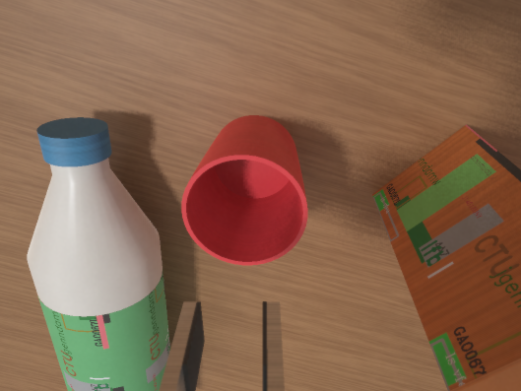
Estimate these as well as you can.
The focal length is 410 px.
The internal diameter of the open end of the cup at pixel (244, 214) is 5 cm.
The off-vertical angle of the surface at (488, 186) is 0°.
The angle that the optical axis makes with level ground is 63°.
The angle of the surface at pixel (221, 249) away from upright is 2°.
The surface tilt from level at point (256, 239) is 87°.
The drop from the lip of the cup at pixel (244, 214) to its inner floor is 6 cm.
